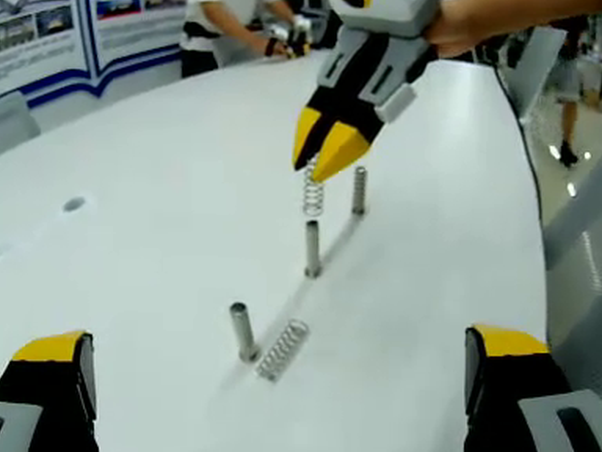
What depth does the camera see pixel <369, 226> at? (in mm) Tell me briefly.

About 367 mm.

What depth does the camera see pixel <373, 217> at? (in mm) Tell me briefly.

About 381 mm.

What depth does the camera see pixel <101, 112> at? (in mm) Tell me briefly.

About 863 mm.

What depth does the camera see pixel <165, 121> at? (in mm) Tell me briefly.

About 719 mm.

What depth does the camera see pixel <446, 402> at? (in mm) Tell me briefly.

About 198 mm.

